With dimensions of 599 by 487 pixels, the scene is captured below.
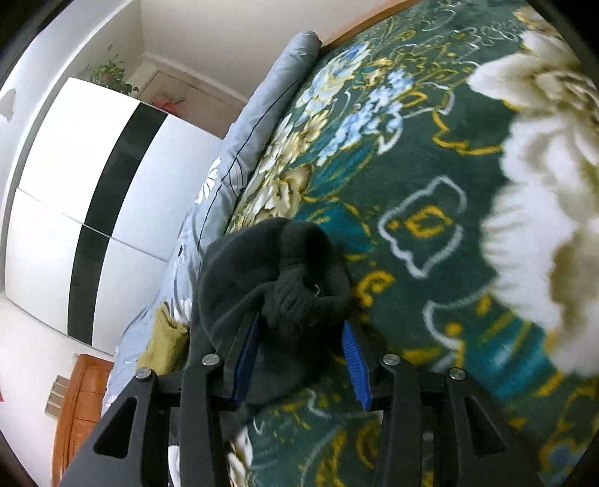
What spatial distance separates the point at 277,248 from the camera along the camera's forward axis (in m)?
0.129

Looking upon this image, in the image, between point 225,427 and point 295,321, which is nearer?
point 295,321

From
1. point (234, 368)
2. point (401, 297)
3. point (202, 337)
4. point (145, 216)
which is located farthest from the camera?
point (145, 216)

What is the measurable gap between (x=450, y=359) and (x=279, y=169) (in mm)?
309

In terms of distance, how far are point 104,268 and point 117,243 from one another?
0.241m

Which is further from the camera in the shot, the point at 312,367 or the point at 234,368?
the point at 312,367

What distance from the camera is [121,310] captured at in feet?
4.801

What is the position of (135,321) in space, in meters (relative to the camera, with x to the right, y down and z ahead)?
(-1.161, 0.456, 1.293)

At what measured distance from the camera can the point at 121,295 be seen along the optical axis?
144.8 centimetres

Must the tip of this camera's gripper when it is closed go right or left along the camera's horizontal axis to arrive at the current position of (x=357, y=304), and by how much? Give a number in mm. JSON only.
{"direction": "right", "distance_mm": 32}

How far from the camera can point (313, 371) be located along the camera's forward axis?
12.3 centimetres

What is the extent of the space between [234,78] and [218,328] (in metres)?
3.169

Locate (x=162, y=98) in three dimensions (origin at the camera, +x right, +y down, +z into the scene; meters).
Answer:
(-1.841, -2.149, 2.135)

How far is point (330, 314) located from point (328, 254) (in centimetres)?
3.5

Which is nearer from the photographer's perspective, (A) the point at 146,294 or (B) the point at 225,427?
(B) the point at 225,427

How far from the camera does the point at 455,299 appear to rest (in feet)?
0.256

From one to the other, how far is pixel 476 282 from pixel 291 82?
531 mm

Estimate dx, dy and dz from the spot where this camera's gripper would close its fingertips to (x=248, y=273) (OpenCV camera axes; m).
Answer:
(-0.030, -0.027, 0.000)

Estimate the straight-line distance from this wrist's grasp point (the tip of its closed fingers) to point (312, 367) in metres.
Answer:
0.028

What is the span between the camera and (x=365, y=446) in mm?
80

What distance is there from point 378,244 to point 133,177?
1.839 meters

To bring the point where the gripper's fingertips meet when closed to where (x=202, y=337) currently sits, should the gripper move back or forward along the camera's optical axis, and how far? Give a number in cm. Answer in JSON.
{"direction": "forward", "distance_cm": 3.4}

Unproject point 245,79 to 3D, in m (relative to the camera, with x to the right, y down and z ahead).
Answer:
(-0.653, -2.188, 2.142)

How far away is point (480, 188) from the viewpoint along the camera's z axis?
0.255 ft

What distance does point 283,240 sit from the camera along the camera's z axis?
5.04 inches

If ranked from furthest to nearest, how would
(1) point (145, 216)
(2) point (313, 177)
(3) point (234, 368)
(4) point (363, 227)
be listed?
1. (1) point (145, 216)
2. (2) point (313, 177)
3. (4) point (363, 227)
4. (3) point (234, 368)

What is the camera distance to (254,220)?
312mm
